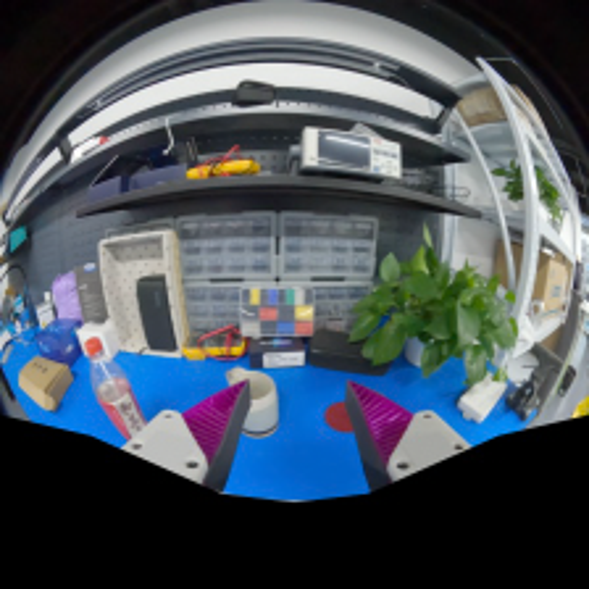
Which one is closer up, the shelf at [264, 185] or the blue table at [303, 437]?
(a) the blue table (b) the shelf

a

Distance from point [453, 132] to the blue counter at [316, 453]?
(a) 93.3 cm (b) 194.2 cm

a

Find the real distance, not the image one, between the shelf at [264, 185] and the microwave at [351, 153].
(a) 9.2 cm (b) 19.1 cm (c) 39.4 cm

b

